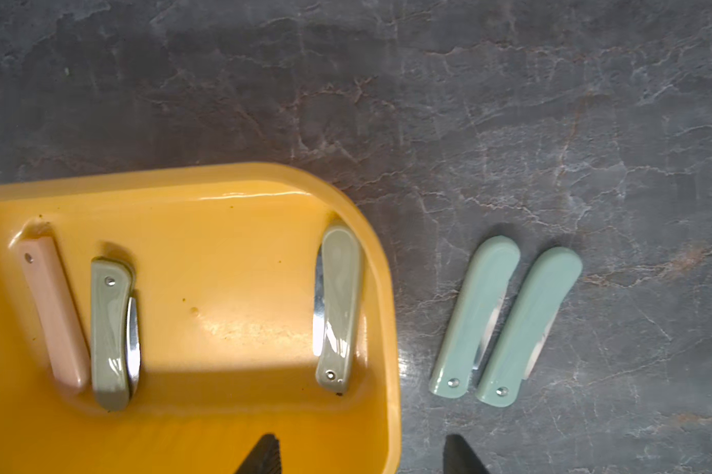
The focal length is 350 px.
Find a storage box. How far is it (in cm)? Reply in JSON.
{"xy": [230, 289], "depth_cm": 20.8}
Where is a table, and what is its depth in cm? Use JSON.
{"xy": [603, 118], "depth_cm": 17.1}
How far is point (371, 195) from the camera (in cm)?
19.0
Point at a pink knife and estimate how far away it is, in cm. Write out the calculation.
Pixel: (54, 313)
Opposite edges: (32, 238), (80, 391)
Size in the image = sqrt((80 - 32)^2 + (391 - 238)^2) = 160 px
Actual size ≈ 9.5 cm
Depth = focal length * actual size / size in the image = 350 * 9.5 / 160 = 20.8 cm
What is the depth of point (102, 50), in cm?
17.8
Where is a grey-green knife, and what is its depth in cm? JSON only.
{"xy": [112, 332], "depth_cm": 21.3}
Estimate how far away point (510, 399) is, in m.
0.210
